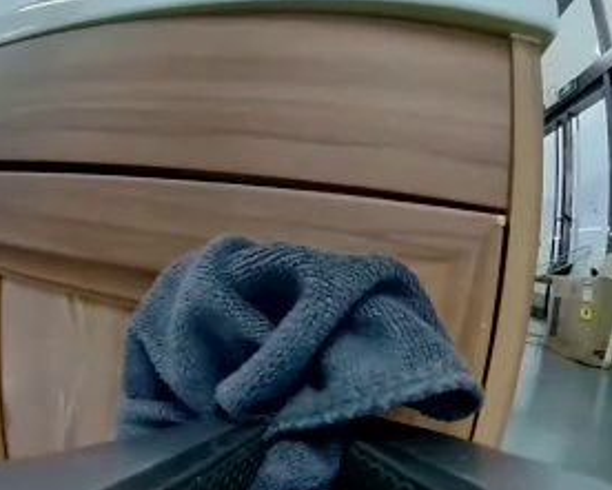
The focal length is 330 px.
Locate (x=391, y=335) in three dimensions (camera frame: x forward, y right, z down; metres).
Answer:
(0.087, 0.023, 0.025)

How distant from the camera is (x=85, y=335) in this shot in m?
0.126

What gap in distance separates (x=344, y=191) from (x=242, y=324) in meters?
0.055

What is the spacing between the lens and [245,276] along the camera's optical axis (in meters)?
0.100

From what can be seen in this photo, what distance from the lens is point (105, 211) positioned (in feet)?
0.395

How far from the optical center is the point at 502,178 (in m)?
0.106

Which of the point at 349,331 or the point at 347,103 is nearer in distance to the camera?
the point at 349,331

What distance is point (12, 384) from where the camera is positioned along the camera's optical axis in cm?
13.1

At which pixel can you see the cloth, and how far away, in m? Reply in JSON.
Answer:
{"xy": [280, 340], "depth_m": 0.092}

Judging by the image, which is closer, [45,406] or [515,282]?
[515,282]

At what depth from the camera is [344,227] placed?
10.9 cm

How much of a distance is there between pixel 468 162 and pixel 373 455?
0.097m

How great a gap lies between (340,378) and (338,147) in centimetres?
7.5

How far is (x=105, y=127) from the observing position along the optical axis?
12.5 cm

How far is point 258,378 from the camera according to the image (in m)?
0.090

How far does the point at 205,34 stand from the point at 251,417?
5.64 inches

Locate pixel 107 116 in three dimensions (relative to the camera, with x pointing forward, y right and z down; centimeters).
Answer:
(12.5, -8.4, -5.5)

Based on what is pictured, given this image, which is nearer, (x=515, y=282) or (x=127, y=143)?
(x=515, y=282)
